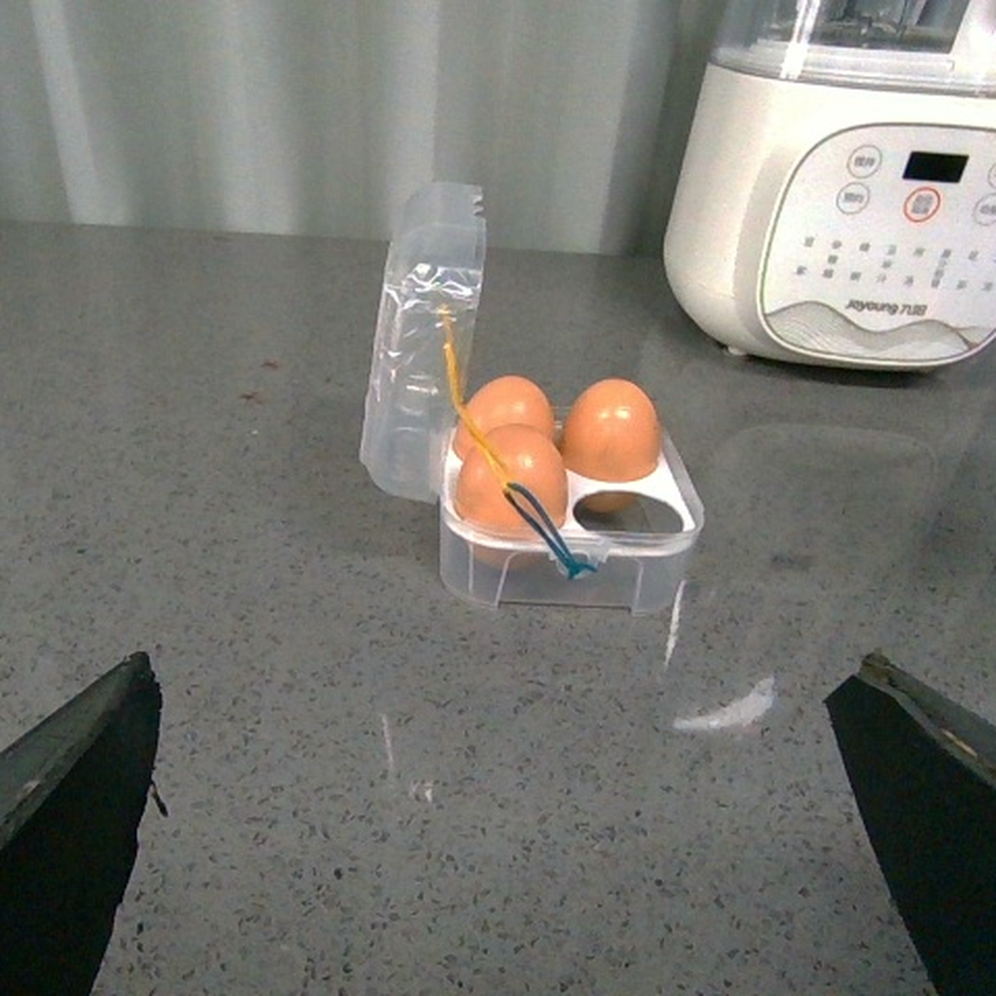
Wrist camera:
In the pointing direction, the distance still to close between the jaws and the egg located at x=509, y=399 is 24 cm.
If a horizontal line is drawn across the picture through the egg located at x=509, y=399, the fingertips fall below it.
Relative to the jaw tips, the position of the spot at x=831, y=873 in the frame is lower.
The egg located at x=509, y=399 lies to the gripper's right.
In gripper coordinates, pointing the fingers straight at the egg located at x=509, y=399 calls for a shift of 3 cm to the right and 6 cm down.
